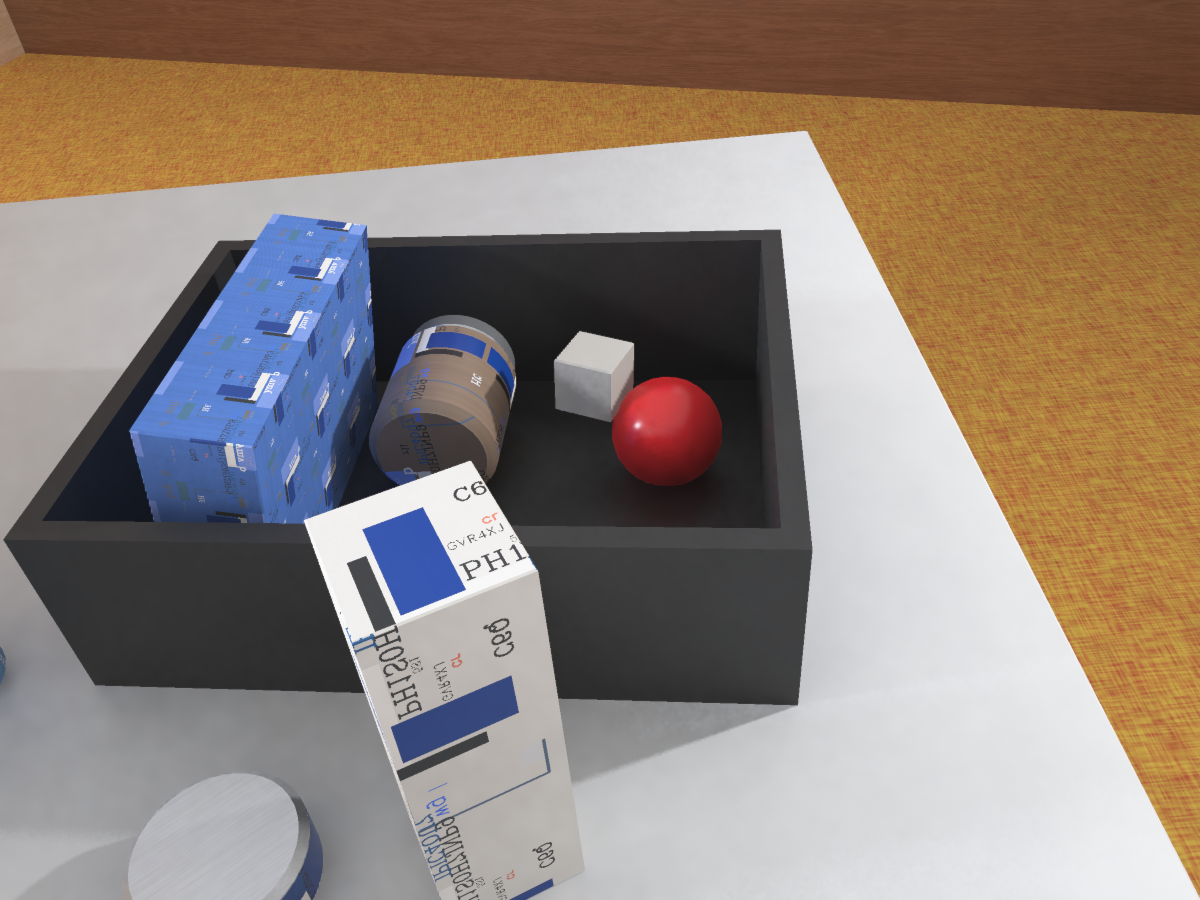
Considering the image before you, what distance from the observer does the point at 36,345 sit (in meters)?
0.880

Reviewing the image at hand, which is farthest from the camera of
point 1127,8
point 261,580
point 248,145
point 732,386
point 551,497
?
point 248,145

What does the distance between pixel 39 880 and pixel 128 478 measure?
0.716 ft

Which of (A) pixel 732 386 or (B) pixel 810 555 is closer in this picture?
(B) pixel 810 555

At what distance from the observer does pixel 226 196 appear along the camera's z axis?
1073 millimetres

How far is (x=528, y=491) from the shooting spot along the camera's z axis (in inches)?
27.31

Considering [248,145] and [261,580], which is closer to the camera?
[261,580]

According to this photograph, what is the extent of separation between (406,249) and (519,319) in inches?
3.69

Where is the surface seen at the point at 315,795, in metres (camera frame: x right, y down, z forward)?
(-0.147, 0.178, 0.533)

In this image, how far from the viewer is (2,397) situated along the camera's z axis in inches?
32.46

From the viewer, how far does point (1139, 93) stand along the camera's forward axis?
3049 mm

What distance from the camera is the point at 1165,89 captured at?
302.1 cm

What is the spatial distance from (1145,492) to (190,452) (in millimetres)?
1817

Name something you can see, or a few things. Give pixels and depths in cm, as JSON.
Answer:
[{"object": "jar", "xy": [445, 401], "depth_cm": 64.1}, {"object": "block", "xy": [593, 376], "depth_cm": 64.3}]

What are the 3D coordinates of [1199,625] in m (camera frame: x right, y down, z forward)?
(0.955, 0.280, 1.648)

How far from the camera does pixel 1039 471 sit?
1.941 metres

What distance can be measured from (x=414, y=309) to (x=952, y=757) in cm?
46.7

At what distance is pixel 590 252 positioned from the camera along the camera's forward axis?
711 millimetres
